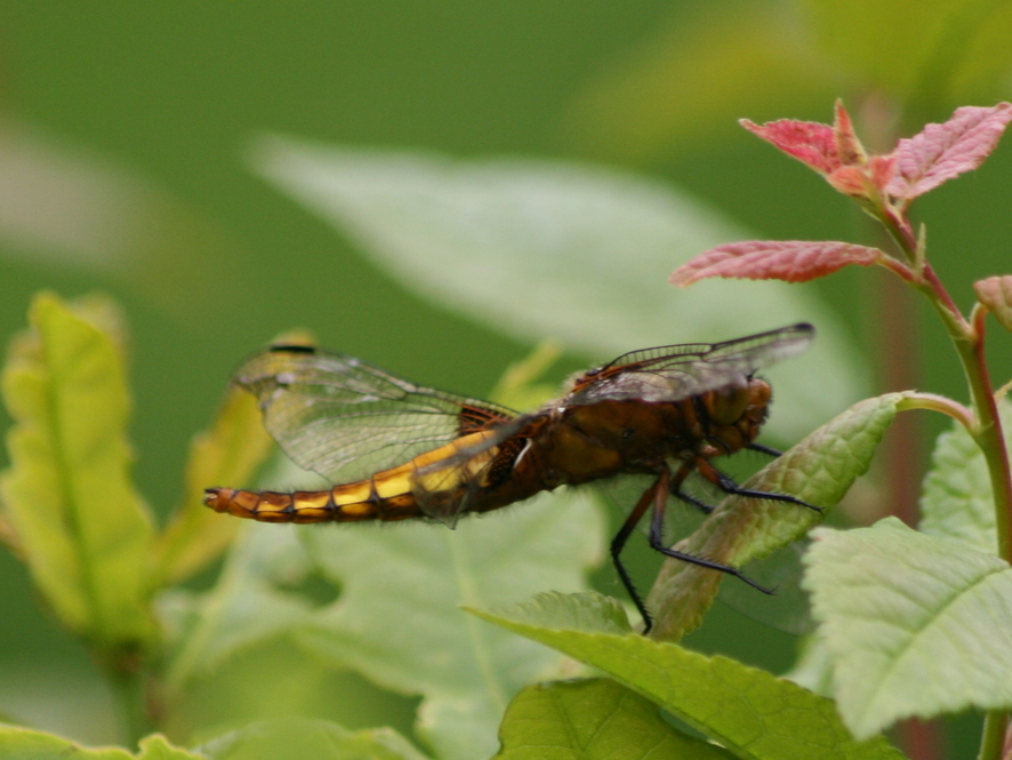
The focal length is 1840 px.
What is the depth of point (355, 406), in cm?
14.1
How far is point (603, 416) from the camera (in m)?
0.13
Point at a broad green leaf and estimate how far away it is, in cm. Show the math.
Location: (560, 257)
Edges: (259, 154), (860, 360)
Span in the image = √((860 − 259)² + (360 − 154)²) = 635 px
True span ≈ 6.1 cm
Depth = focal length × true span / span in the image = 1840 × 6.1 / 635 = 17.7 cm
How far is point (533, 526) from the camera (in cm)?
13.4
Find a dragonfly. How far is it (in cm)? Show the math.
Location: (512, 449)
Edges: (205, 493), (764, 422)
Span in the image = √((764 − 205)² + (493 − 422)²) = 563 px
True span ≈ 4.0 cm
Depth = focal length × true span / span in the image = 1840 × 4.0 / 563 = 13.1 cm
